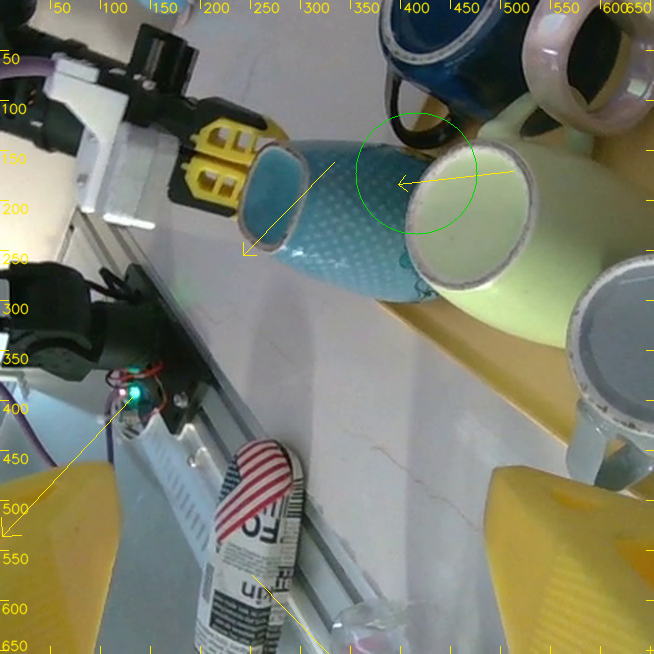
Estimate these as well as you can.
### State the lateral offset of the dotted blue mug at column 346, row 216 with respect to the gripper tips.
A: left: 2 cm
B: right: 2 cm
B

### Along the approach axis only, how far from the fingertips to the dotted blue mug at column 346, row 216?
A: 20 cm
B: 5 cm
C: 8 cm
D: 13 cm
A

